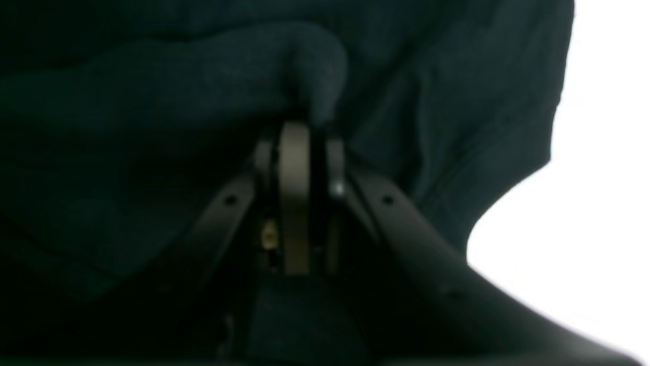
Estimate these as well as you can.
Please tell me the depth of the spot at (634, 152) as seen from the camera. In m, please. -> The depth is 0.169 meters.
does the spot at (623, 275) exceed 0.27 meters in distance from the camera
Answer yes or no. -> No
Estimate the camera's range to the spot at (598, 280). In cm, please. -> The camera is 17.6 centimeters from the spot at (598, 280).
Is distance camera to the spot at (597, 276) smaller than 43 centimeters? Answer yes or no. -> Yes
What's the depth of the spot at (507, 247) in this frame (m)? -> I'd estimate 0.176 meters.
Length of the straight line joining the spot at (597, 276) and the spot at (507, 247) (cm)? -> 4.4 centimeters or so.
